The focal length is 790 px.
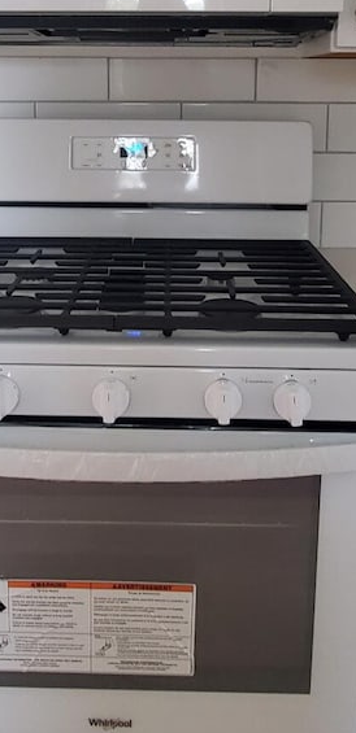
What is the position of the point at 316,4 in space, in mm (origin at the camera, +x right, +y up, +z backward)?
(218, 567, -1168)

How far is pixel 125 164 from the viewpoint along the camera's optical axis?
1.50m

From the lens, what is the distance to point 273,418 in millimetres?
1123

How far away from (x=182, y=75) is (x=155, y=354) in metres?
0.77

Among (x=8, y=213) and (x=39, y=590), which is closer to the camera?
(x=39, y=590)

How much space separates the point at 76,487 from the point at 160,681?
0.31m

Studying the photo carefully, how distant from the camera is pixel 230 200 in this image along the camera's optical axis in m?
1.52

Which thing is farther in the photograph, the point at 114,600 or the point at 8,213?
the point at 8,213

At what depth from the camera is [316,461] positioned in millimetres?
1110

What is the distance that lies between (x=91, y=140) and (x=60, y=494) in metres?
0.70

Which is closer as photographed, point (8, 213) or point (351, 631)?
point (351, 631)

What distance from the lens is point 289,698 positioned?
1.24 m

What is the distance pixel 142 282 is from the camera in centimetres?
127

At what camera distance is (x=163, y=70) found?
1565 millimetres

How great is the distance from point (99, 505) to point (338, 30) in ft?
2.82

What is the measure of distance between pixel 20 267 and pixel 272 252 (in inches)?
18.7

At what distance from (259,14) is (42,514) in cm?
83

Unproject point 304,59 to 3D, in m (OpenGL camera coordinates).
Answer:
(0.26, 0.64, -1.56)

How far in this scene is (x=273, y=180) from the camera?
59.4 inches

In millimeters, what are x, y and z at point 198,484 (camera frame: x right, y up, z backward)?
(27, -157, -1158)

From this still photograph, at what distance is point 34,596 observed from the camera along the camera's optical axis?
1.21 meters
